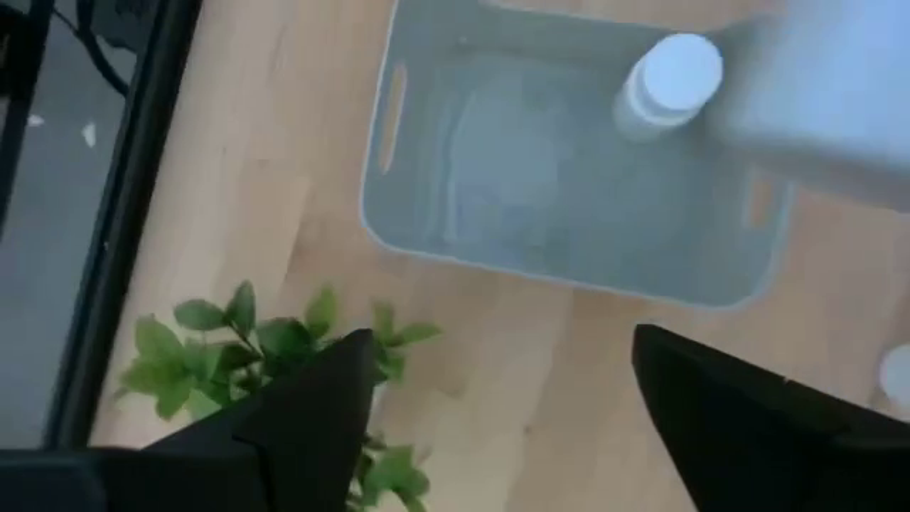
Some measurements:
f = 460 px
In this gripper-camera view, which is closer to the fingertips: the small potted plant at pixel (x=272, y=349) or the bottle at pixel (x=668, y=77)?
small potted plant

Please indicate whether the robot's gripper is to the left or right of the basket at pixel (x=555, y=270) in the image.
left

Given the basket at pixel (x=555, y=270), is the small potted plant at pixel (x=272, y=349) down or up from it in the picture?
down

Would you say the small potted plant at pixel (x=272, y=349) is farther from the viewer than the basket at pixel (x=555, y=270), or closer to the viewer?
closer

